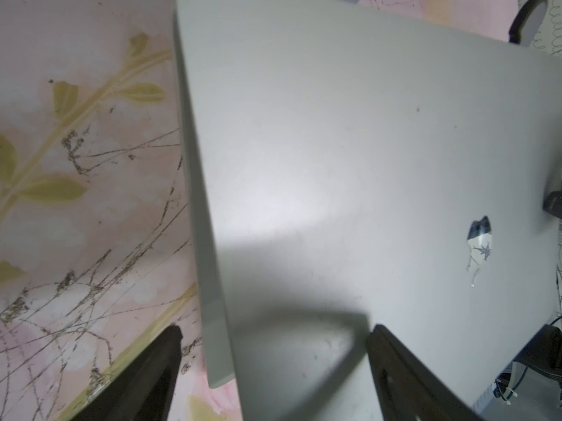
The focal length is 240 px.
Judging from the image, how far is the surface at column 84, row 88 from the surface at column 78, row 49? 0.022 meters
From the camera, how far is the surface at column 78, row 49? 0.142 meters
Given the surface at column 48, row 73 and the surface at column 252, row 164, return the one closer to the camera. the surface at column 252, row 164
In terms of distance from the camera, by what margin does the surface at column 47, row 407 exceed the surface at column 347, row 166? 0.051 meters
Is the gap between the camera and the surface at column 165, row 234 smaller than 0.38 meters? Reply YES or NO. YES
